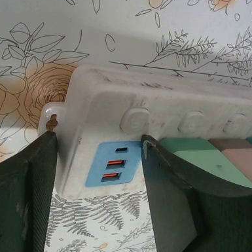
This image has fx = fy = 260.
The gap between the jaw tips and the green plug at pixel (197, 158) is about 56 mm.
